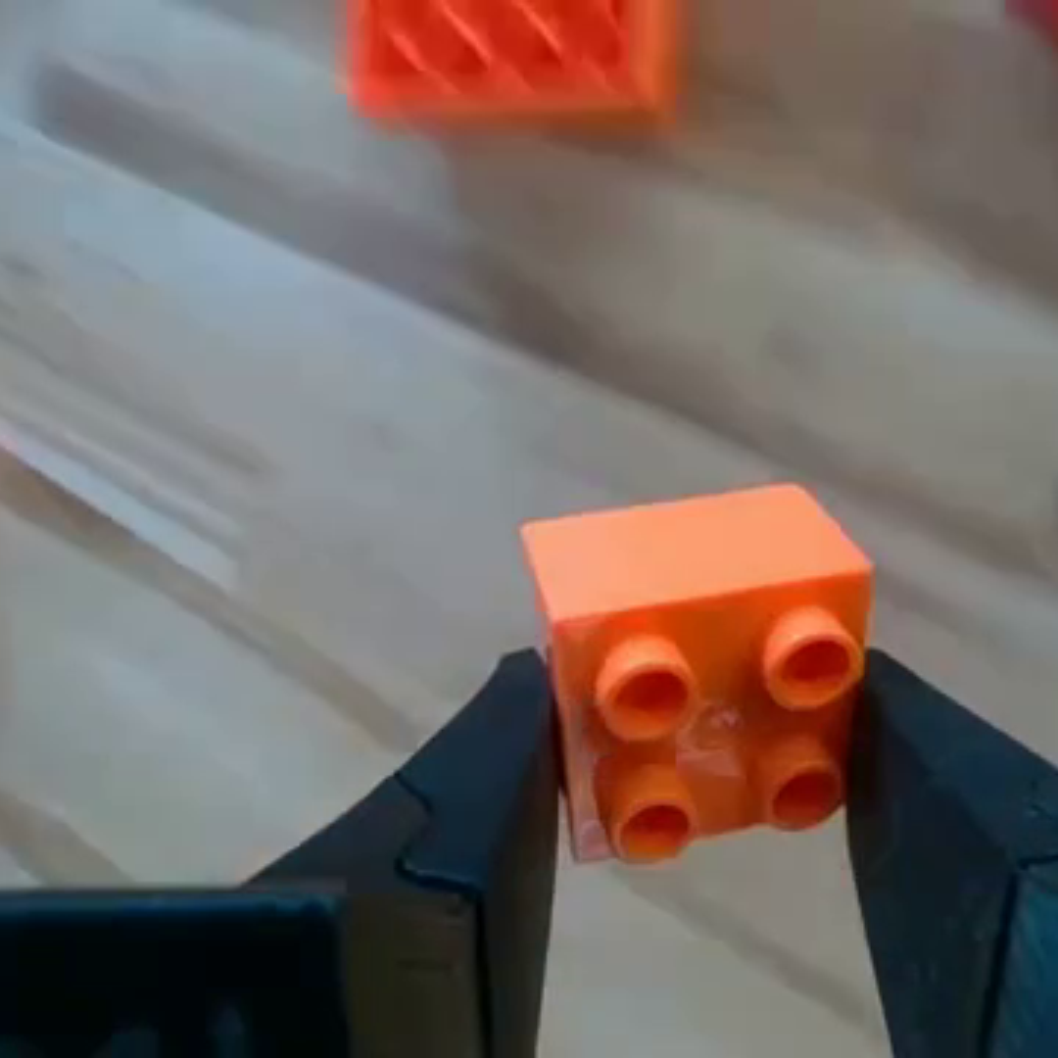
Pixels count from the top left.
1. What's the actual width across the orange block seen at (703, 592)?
The physical width of the orange block seen at (703, 592) comes out to 2.9 centimeters.
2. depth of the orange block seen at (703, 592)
Along the camera's viewing axis, the orange block seen at (703, 592) is 9.0 centimeters out.
